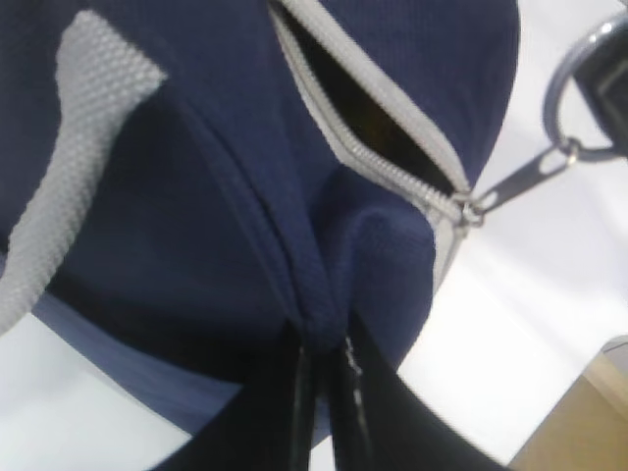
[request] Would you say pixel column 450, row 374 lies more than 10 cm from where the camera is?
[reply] yep
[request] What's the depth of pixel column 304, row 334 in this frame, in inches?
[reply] 3.9 in.
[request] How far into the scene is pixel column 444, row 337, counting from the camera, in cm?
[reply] About 29.0 cm from the camera.
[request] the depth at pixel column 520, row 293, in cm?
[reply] The camera is 32.0 cm from pixel column 520, row 293.
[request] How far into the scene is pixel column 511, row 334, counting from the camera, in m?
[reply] I'd say 0.304 m.
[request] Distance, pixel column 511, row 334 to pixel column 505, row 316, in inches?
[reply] approx 0.4 in
